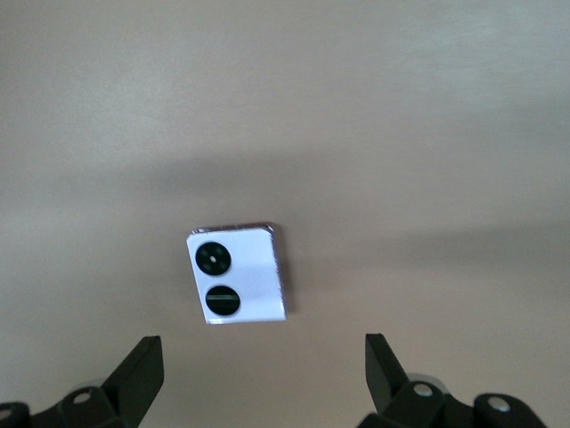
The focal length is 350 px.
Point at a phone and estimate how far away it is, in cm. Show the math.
Position in the image: (236, 272)
Edges: (228, 226), (244, 322)
Size in the image = √((244 − 228)² + (322 − 226)²) = 97 px
Actual size ≈ 8.7 cm
Depth = focal length × actual size ÷ size in the image = 350 × 8.7 ÷ 97 = 31.4 cm
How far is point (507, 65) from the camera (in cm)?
22.8
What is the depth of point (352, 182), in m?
0.27
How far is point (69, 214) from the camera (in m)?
0.31
